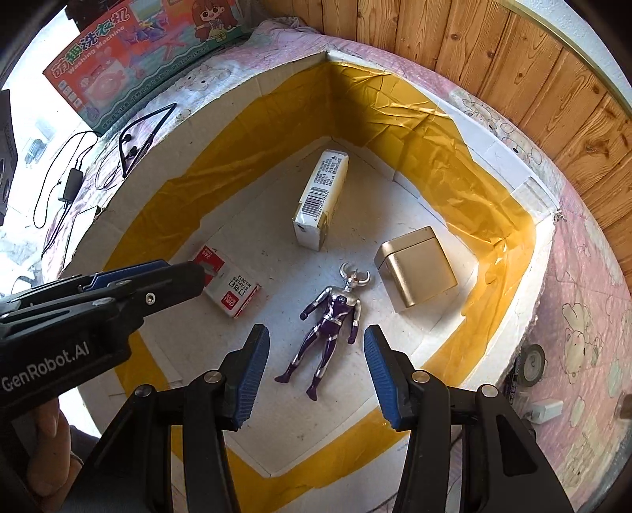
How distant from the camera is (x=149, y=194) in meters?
0.14

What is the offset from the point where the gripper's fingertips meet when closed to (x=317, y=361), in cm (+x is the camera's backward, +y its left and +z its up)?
(-6.5, 0.0, -4.2)

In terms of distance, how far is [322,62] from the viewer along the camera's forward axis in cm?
15.3

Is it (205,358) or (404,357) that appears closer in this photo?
(404,357)

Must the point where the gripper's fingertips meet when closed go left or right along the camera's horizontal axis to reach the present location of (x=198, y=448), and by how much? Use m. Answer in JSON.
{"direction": "left", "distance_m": 0.032}

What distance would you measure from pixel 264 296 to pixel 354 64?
215 millimetres

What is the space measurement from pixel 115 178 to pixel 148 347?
29.6 centimetres

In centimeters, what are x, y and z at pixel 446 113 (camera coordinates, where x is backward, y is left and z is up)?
(-12.5, -9.0, 10.7)

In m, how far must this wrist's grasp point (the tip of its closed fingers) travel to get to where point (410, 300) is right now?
0.07

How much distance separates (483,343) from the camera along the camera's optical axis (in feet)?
0.35

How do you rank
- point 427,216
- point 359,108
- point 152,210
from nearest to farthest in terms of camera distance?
1. point 152,210
2. point 359,108
3. point 427,216

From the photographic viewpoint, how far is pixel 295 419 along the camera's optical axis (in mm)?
181

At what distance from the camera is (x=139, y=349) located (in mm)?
169

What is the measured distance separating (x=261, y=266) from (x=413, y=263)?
0.13 meters

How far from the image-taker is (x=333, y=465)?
119 millimetres

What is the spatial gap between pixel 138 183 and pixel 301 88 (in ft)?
0.50

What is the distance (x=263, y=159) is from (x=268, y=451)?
0.898 feet

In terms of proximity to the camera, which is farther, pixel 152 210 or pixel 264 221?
pixel 264 221

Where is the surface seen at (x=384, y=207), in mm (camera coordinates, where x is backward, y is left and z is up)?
(-228, -67, 59)

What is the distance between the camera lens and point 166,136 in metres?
0.12

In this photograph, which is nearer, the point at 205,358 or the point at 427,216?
the point at 205,358

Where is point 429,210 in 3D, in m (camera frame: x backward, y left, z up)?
(-0.222, -0.114, 0.057)

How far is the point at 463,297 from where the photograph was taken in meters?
0.19

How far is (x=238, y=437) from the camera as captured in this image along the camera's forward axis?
0.580 feet

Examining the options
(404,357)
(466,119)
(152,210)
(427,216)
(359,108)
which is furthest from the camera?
(427,216)

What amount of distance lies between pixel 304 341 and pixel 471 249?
179mm

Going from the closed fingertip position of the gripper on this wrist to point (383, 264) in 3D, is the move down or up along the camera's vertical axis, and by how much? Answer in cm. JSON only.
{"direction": "up", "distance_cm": 3.9}
